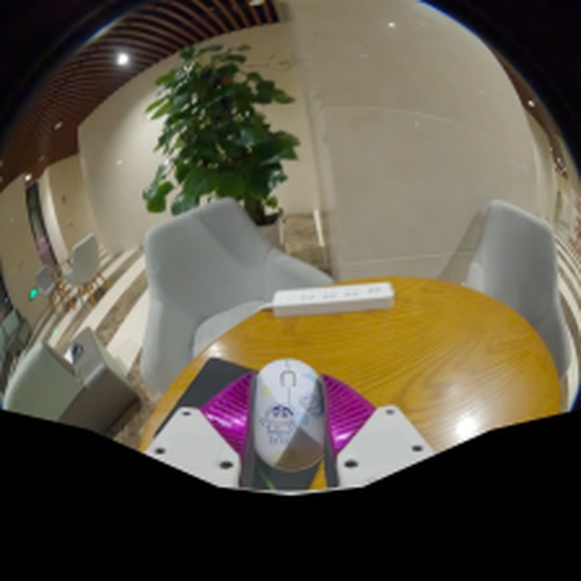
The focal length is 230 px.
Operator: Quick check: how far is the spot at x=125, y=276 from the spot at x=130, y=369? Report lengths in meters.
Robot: 2.089 m.
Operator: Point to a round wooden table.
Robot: x=429, y=351
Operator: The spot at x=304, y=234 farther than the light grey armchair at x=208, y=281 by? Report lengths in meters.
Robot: 1.980 m.
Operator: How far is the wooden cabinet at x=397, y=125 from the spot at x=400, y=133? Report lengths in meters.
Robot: There isn't a wooden cabinet in this view.
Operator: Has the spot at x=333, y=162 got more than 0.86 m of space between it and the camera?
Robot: No.
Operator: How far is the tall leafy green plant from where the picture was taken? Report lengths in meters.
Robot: 0.879 m.
